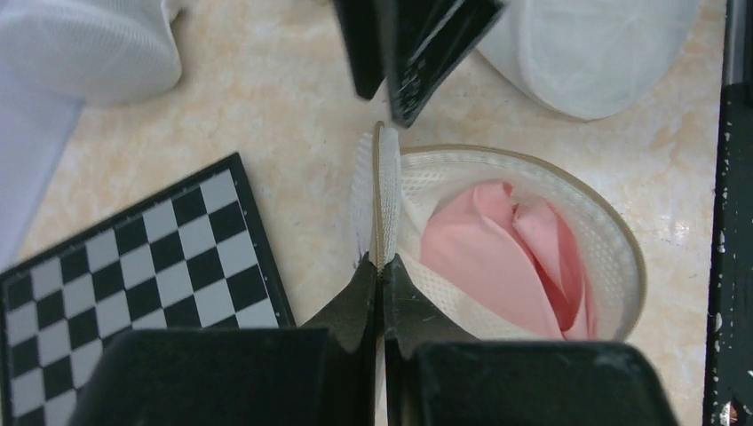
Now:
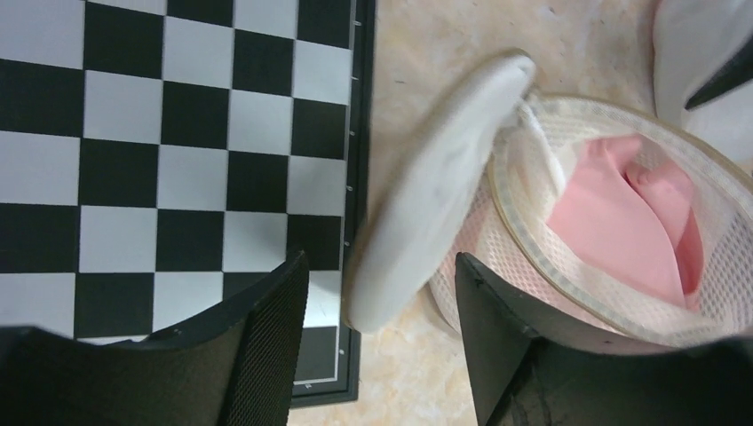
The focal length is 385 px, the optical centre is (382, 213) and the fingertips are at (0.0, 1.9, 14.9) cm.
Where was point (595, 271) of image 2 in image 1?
[469, 301]
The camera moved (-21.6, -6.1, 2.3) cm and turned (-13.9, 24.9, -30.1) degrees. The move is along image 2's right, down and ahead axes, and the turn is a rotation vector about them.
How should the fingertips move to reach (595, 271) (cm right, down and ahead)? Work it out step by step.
Match in image 1: (469, 301)
Lens distortion: small
Without the rotation = (469, 301) rotated by (13.9, -24.9, 30.1) degrees = (274, 197)
Disparity in x = 274 − 595 = -321 px
Pixels from centre = 274 − 382 = -108 px
Depth = (focal length × move right − pixels from centre × move ahead) / disparity = (385 × (-21.6) − (-108) × 2.3) / (-321) = (-8316 − (-248.4)) / (-321) = -8067.6 / (-321) = 25.1 cm
Right of the camera = (x − centre x) × depth / focal length = (595 − 382) × 25.1 / 385 = 13.9 cm
Down from the camera = (y − centre y) × depth / focal length = (271 − 213) × 25.1 / 385 = 3.8 cm
From the fingertips = (right, down, depth) − fingertips = (13.9, 3.8, 25.1) − (0.0, 1.9, 14.9) = (13.9, 1.9, 10.2) cm
Between the fingers? no
